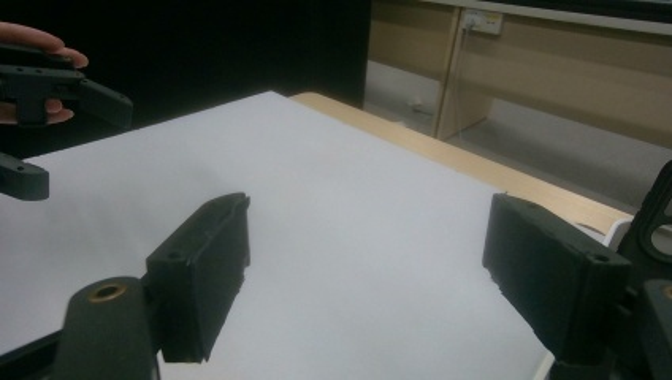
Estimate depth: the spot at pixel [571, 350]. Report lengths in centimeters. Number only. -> 7.0
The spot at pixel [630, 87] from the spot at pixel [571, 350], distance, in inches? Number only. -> 63.3
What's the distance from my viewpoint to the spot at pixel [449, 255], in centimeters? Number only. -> 31.8
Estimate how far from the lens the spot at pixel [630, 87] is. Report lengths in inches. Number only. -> 49.0
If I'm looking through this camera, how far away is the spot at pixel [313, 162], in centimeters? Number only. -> 45.2
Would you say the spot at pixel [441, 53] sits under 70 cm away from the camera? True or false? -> false
